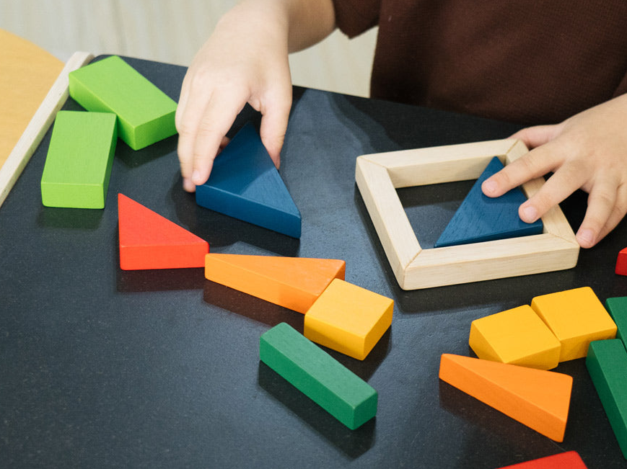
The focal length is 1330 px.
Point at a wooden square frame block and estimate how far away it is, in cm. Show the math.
Location: (458, 256)
Opposite edges: (355, 177), (575, 262)
Size in pixels = sqrt((575 - 355)^2 + (262 - 177)^2) = 236 px
True size: about 11.9 cm
Distance = focal length * true size / size in pixels = 1330 * 11.9 / 236 = 67.1 cm
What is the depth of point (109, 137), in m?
0.700
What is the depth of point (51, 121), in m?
0.724
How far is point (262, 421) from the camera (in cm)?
59.1
